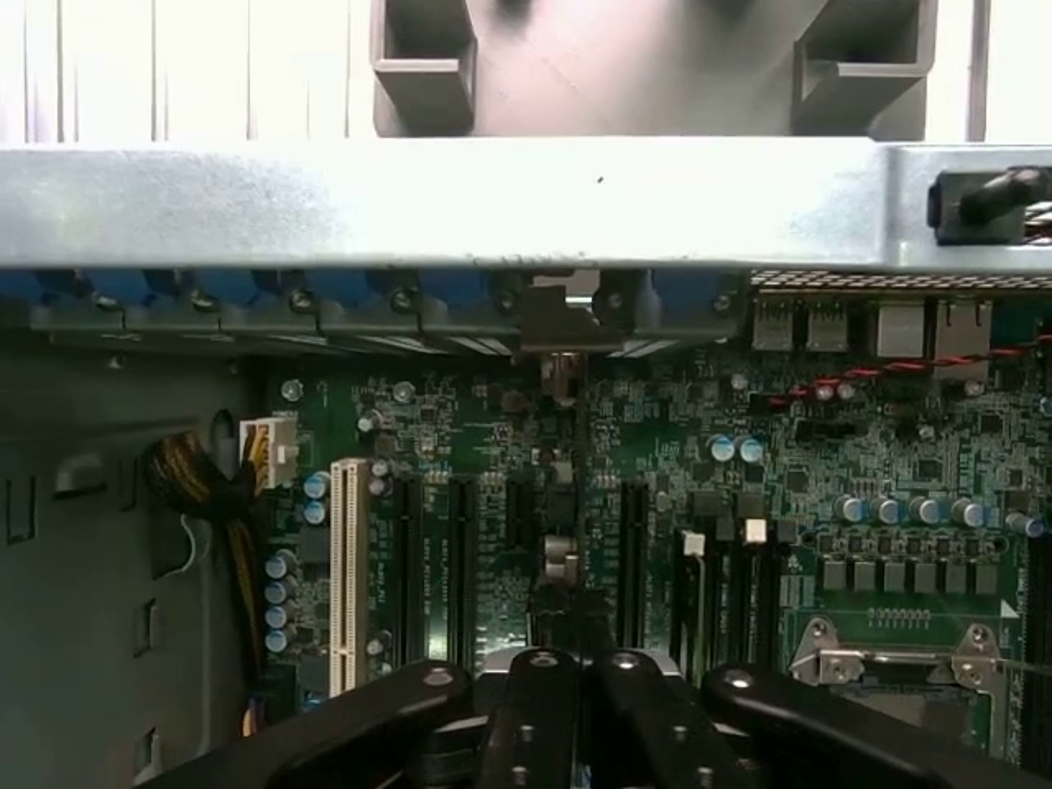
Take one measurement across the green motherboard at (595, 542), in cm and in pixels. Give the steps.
True size: about 26.8 cm
Endpoints: (273, 531), (1027, 559)
Size in the image = sqrt((1027 - 273)^2 + (559 - 531)^2) = 755 px
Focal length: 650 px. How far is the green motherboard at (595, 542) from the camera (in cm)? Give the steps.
Distance = focal length * true size / size in the image = 650 * 26.8 / 755 = 23.1 cm
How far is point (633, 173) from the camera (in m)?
0.082
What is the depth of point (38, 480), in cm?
14.2
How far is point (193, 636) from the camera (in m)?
0.204
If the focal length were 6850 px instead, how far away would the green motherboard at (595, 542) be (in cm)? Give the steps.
Distance = focal length * true size / size in the image = 6850 * 26.8 / 755 = 243.2 cm
